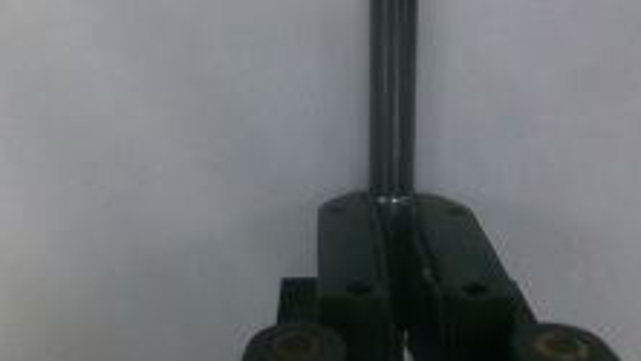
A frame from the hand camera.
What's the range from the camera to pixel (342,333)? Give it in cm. 7.1
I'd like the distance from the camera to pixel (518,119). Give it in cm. 10.2
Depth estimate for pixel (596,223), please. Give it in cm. 10.4
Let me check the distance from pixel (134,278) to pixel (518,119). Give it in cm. 7.1
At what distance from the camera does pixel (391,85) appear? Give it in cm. 9.7
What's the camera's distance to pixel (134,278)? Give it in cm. 11.1
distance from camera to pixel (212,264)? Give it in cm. 11.0
